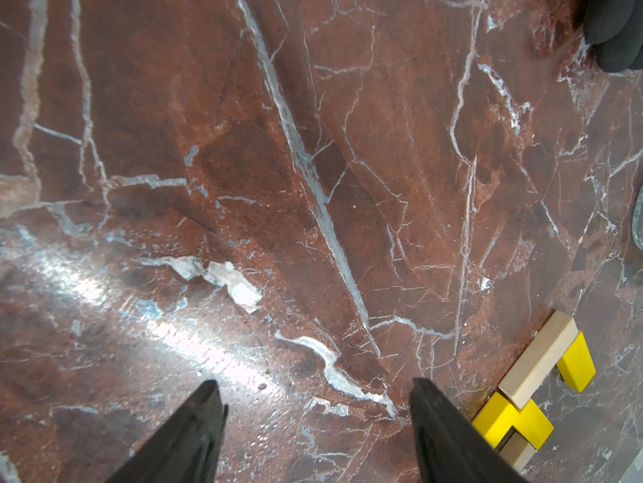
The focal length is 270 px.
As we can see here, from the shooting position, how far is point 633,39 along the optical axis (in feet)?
0.557

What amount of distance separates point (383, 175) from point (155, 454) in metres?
0.137

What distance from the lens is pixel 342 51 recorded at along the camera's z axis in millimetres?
121

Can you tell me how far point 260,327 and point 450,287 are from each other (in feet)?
0.441

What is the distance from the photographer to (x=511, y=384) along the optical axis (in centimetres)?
25.0

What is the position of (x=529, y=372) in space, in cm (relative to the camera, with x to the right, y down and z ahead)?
(18.8, 11.0, 24.8)

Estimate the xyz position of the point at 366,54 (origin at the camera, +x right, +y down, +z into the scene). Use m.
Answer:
(0.021, -0.081, 0.126)

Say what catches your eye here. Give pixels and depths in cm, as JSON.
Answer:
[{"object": "blocks", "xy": [537, 359], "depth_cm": 24.9}]

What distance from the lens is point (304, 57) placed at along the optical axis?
0.378 feet

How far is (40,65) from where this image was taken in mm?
84

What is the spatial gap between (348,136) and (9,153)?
0.414 feet

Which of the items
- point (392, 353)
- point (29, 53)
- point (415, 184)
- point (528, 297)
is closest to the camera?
point (29, 53)

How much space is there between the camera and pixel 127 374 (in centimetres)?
12.0

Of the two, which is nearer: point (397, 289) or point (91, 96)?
point (91, 96)

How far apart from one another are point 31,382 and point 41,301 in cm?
3.4

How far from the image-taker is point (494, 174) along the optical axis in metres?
0.181

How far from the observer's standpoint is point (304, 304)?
14.8 centimetres

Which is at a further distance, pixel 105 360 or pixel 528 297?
pixel 528 297
